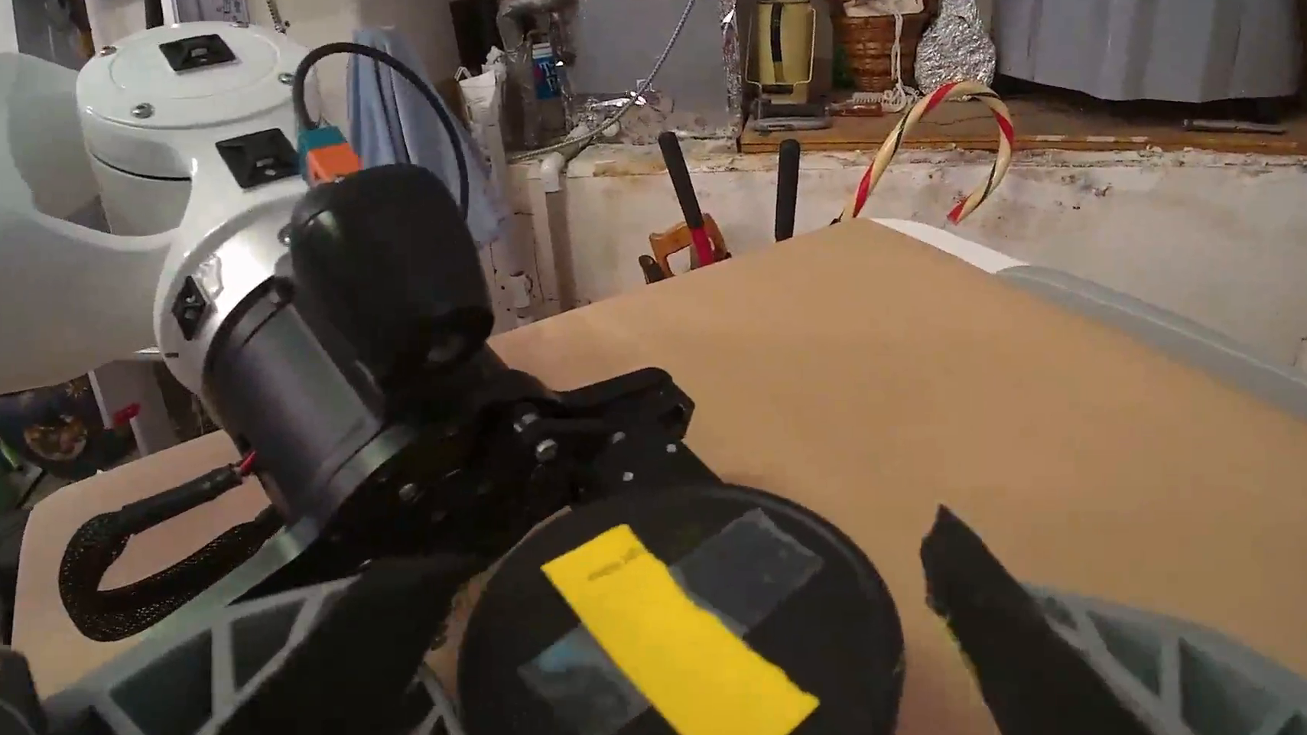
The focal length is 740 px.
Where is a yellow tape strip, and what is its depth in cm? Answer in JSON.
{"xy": [717, 691], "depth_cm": 11.2}
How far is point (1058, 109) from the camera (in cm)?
131.3
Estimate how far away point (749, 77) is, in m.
1.423
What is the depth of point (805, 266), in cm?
41.5
